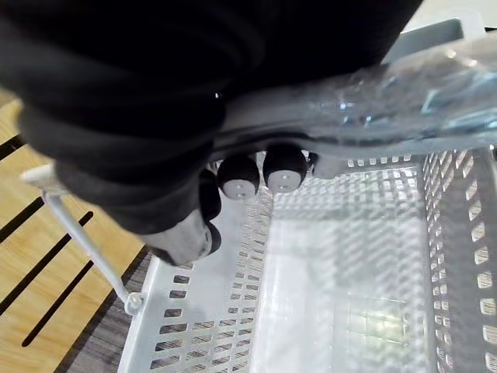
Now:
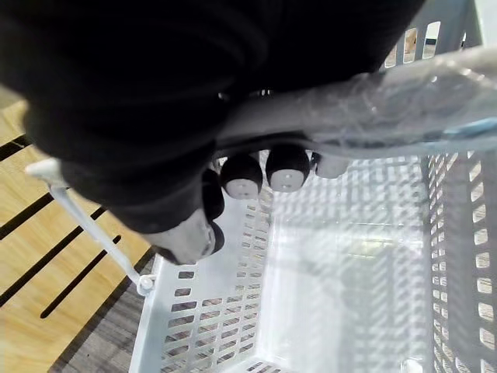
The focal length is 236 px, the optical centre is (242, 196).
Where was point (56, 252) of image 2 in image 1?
[31, 277]
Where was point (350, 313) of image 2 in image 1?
[341, 322]
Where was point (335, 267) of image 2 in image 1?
[324, 276]
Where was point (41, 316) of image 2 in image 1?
[23, 345]
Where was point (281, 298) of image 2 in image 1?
[272, 311]
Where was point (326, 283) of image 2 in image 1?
[316, 293]
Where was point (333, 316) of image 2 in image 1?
[324, 326]
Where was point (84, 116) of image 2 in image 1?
on the gripper
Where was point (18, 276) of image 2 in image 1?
out of view
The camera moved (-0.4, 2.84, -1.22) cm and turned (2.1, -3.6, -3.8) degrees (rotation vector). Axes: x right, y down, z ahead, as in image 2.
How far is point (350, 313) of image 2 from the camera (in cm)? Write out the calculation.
Same point in image 1: (341, 322)
Lens distortion: small
With the camera's turn undone = (341, 322) rotated by (-2.1, 3.6, 3.8) degrees = (352, 344)
Disparity in y = 344 - 313 = 31 px
Pixels from centre = 344 - 196 = 148 px
Depth = (focal length * move down - pixels from centre * move ahead) / disparity = (236 * 2.84 - 148 * (-1.22)) / 31 = (670.24 - (-180.56)) / 31 = 850.8 / 31 = 27.4 cm
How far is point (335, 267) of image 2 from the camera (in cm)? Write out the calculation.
Same point in image 1: (324, 276)
Lens distortion: small
With the camera's turn undone = (324, 276) rotated by (-2.1, 3.6, 3.8) degrees = (336, 294)
Disparity in y = 294 - 267 = 27 px
Pixels from centre = 294 - 196 = 98 px
Depth = (focal length * move down - pixels from centre * move ahead) / disparity = (236 * 2.84 - 98 * (-1.22)) / 27 = (670.24 - (-119.56)) / 27 = 789.8 / 27 = 29.3 cm
